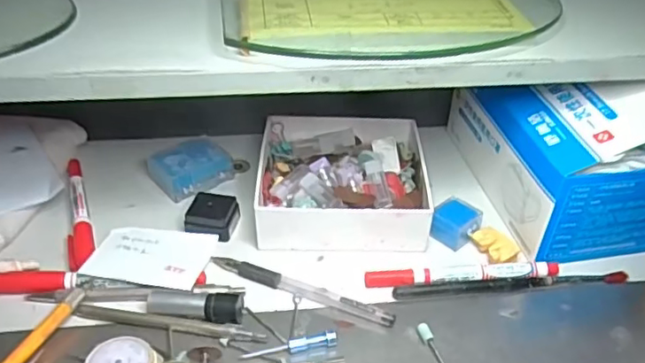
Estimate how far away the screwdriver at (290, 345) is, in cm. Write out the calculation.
Opposite edges: (241, 355), (337, 337)
Actual size parallel to the image plane ≈ 5.9 cm
Apparent size = sqrt((337 - 241)^2 + (355 - 337)^2) = 98 px
Focal length ≈ 580 px
Distance from the camera = focal length * actual size / apparent size = 580 * 5.9 / 98 = 34.9 cm
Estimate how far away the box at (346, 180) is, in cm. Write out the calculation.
Opposite edges: (255, 187), (430, 187)
Actual size parallel to the image plane ≈ 13.8 cm
Apparent size = 430 - 255 = 175 px
Distance from the camera = focal length * actual size / apparent size = 580 * 13.8 / 175 = 45.7 cm
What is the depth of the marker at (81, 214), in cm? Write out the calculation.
Opposite edges: (75, 158), (75, 271)
Actual size parallel to the image plane ≈ 8.5 cm
Apparent size = 271 - 158 = 113 px
Distance from the camera = focal length * actual size / apparent size = 580 * 8.5 / 113 = 43.6 cm
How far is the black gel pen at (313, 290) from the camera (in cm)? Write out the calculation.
Opposite edges: (211, 257), (394, 322)
Actual size parallel to the image plane ≈ 13.1 cm
Apparent size = sqrt((394 - 211)^2 + (322 - 257)^2) = 194 px
Distance from the camera = focal length * actual size / apparent size = 580 * 13.1 / 194 = 39.2 cm
